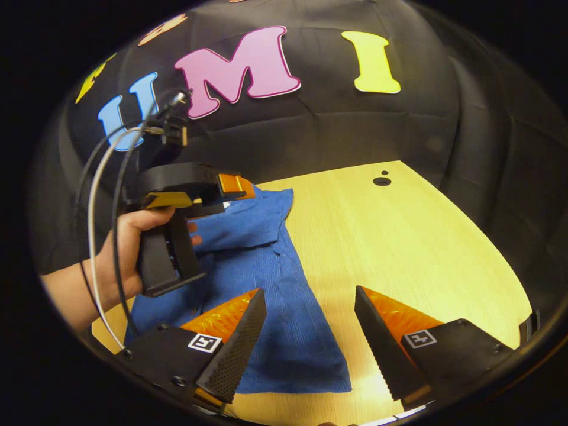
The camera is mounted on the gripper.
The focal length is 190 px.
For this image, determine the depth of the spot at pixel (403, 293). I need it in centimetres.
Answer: 21.0
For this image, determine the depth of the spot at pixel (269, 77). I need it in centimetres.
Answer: 39.9
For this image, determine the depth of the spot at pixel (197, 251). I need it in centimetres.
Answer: 37.6
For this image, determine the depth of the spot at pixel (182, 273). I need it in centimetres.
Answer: 15.2
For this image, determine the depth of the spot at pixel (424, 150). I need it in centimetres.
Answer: 52.9
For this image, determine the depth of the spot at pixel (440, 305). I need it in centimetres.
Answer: 16.8
